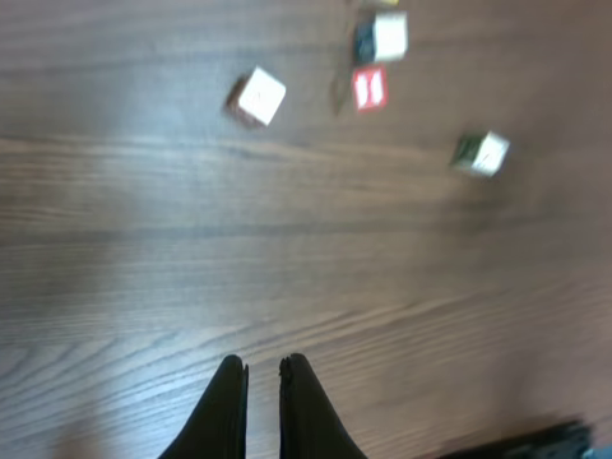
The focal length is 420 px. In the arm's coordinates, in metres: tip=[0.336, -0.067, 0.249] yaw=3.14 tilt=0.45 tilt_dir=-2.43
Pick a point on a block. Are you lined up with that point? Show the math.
Block: pixel (481, 152)
Spot straight below the gripper: (147, 220)
Offset right in the image ≈ 0.312 m
Offset up in the image ≈ 0.058 m
Image right, in the arm's axes = (cos(yaw), sin(yaw)) = (cos(3.14), sin(3.14)) = (-1.000, 0.002)
Image up, in the arm's axes = (-sin(yaw), cos(yaw)) = (-0.002, -1.000)
Move = offset right × image right + offset up × image up = 0.312 × (-1.000, 0.002) + 0.058 × (-0.002, -1.000) = (-0.312, -0.057) m
Target = tip + move = (0.336, -0.067) + (-0.312, -0.057) = (0.024, -0.124) m
Distance to move = √((-0.312)² + (-0.057)²) = 0.317 m
Lined up (within 0.02 m)? 0.317 ≥ 0.02, so no
